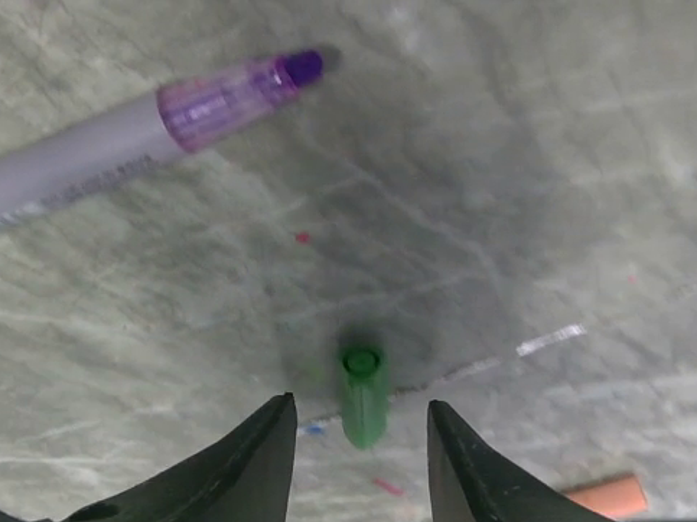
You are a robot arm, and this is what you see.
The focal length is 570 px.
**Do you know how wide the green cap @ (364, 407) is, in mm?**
12 mm.

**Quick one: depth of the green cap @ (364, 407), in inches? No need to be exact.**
6 in.

